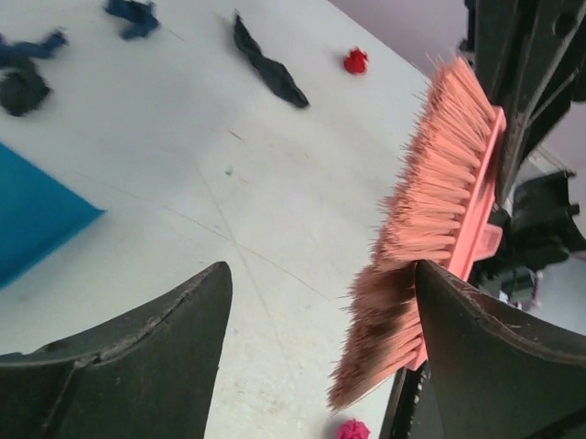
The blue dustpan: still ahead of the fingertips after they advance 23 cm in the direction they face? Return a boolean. false
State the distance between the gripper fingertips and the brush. roughly 5.0 cm
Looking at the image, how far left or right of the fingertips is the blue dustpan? 24.3 cm left
